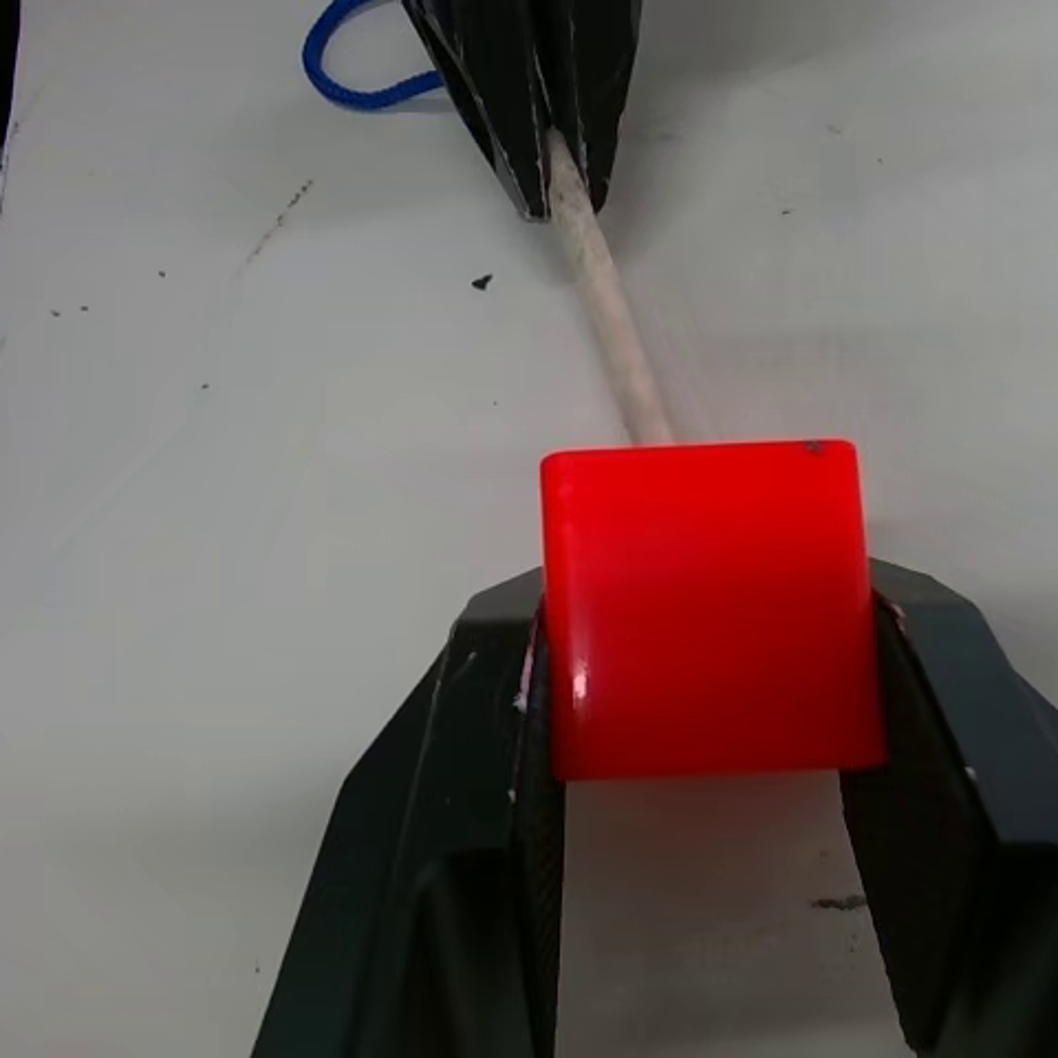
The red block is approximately 28 mm in width.
